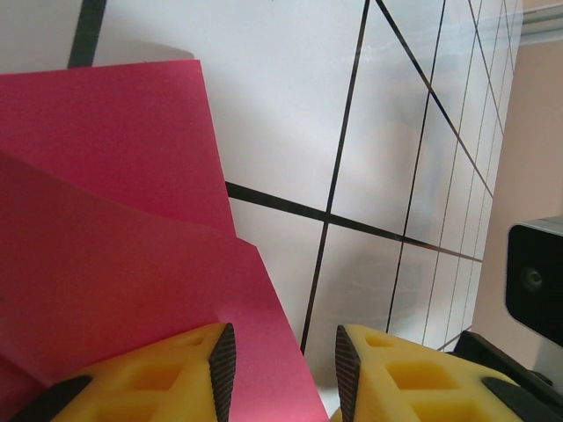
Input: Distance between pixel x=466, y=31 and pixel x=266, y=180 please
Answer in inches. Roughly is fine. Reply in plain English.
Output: Between pixel x=466, y=31 and pixel x=266, y=180, the distance is 11 in.
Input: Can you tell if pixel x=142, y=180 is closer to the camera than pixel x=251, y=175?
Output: yes
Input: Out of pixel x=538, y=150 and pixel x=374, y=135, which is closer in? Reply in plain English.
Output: In the comparison between pixel x=538, y=150 and pixel x=374, y=135, the closer to the camera is pixel x=374, y=135.
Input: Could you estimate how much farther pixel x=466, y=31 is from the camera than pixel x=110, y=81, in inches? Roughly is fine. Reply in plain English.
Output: In this image, pixel x=466, y=31 is behind pixel x=110, y=81 by roughly 9 in.
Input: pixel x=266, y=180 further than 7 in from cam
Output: no
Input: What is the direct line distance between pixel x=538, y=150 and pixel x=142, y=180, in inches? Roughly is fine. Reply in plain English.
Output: Taking depth into account, pixel x=538, y=150 and pixel x=142, y=180 are 26 in apart.
